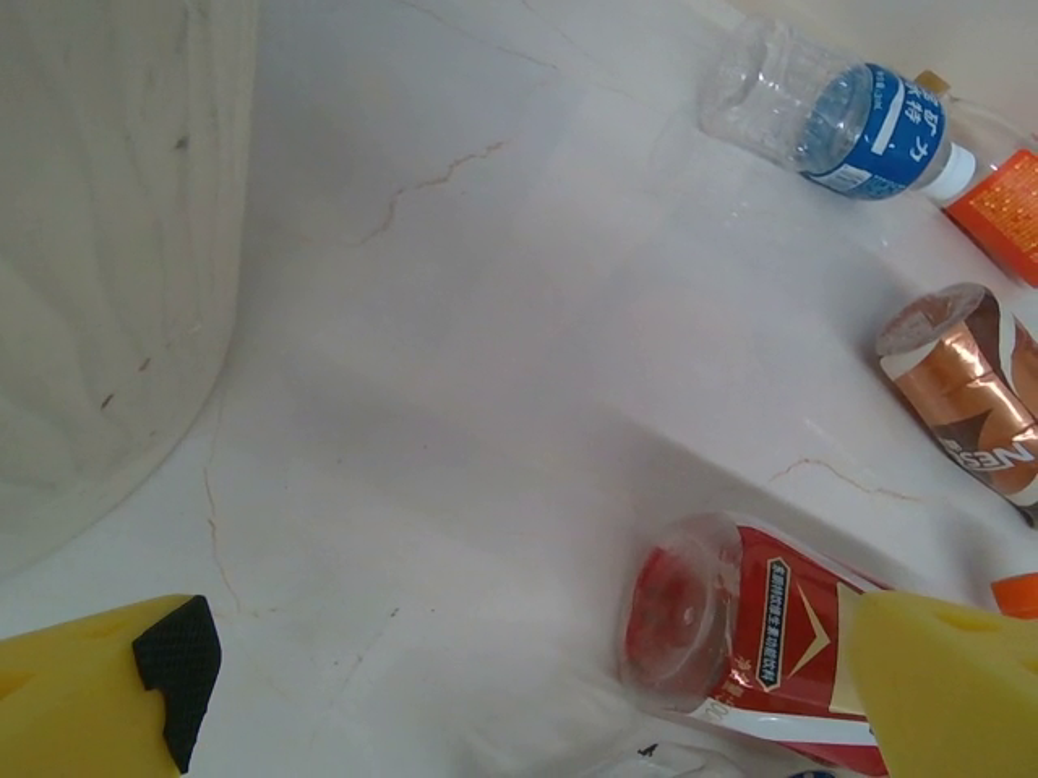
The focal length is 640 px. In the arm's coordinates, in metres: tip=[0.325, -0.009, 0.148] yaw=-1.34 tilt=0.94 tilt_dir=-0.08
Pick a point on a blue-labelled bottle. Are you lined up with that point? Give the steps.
Blue-labelled bottle: at (844, 114)
Going straight down, the gripper lands at: (377, 655)
Error right in the image ≈ 0.215 m
Error up in the image ≈ 0.263 m
Image right, in the arm's axes = (cos(yaw), sin(yaw)) = (cos(-1.34), sin(-1.34)) = (0.229, -0.973)
Image up, in the arm's axes = (-sin(yaw), cos(yaw)) = (0.973, 0.229)
Move = error right · image right + error up · image up = 0.215 · (0.229, -0.973) + 0.263 · (0.973, 0.229) = (0.305, -0.149) m
Target = tip + move = (0.325, -0.009) + (0.305, -0.149) = (0.630, -0.158) m
Distance to move = √(0.305² + (-0.149)²) = 0.339 m
Lined up (within 0.02 m)? 0.339 ≥ 0.02, so no
